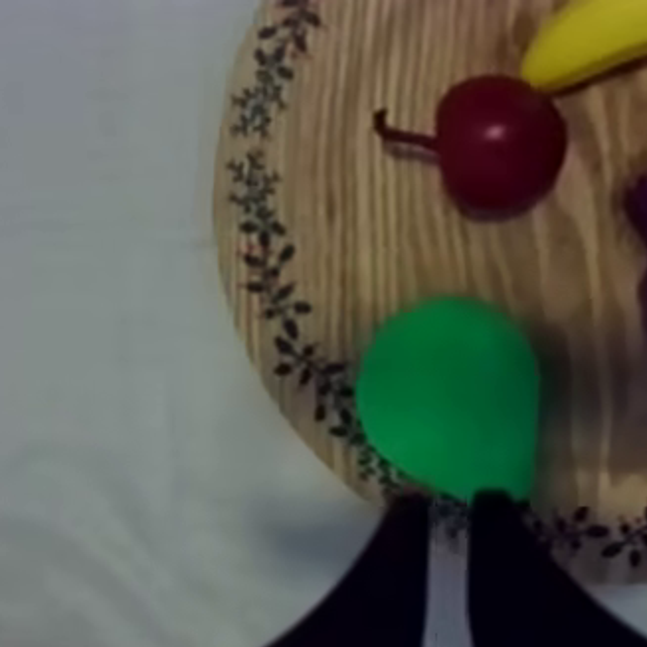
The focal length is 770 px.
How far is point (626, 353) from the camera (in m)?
0.306
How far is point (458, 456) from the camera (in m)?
0.271
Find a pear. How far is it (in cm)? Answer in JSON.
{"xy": [450, 396], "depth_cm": 26.4}
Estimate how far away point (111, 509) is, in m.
0.368
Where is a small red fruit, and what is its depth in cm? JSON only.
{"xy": [499, 145], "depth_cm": 25.3}
